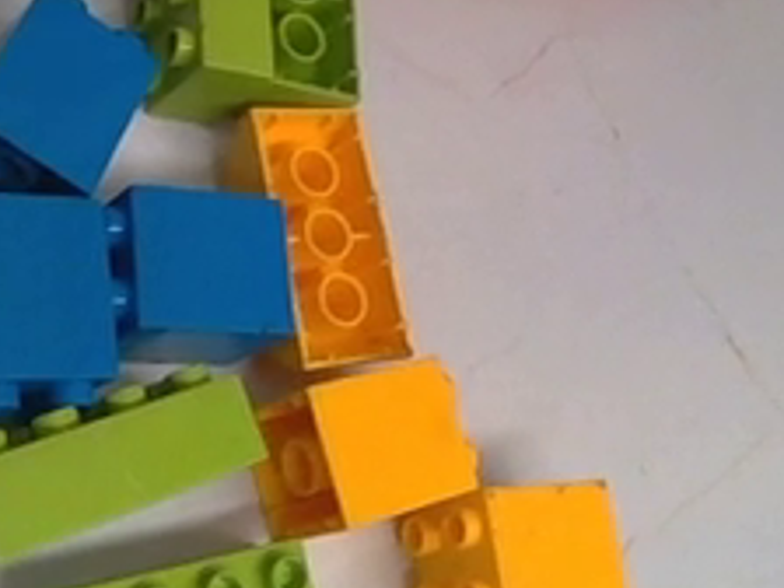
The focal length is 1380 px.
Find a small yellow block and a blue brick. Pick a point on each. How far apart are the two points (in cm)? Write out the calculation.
Small yellow block: pixel (495, 554), depth: about 30.8 cm
Blue brick: pixel (43, 117), depth: about 28.8 cm
Offset across the image: about 13.8 cm
Depth offset = 30.8 - 28.8 = 2.0 cm
Distance = sqrt(offset across the image^2 + depth offset^2) = sqrt(13.8^2 + 2.0^2) = 13.9 cm
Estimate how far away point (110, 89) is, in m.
0.299
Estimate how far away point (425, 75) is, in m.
0.393
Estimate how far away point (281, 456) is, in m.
0.307
